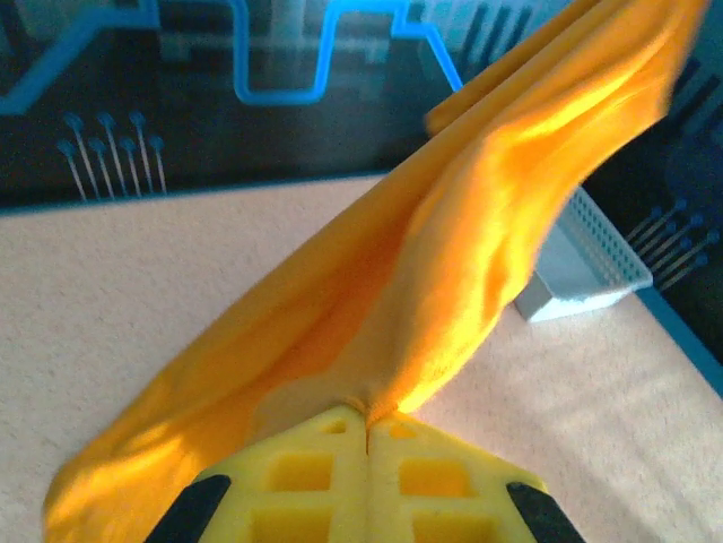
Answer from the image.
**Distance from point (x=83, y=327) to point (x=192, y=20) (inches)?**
That's roughly 15.2in.

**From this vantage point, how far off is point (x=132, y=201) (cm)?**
The depth is 64.9cm.

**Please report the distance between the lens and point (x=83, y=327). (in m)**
Around 0.521m.

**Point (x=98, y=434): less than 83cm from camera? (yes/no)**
Yes

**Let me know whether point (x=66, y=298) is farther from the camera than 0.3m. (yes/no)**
Yes

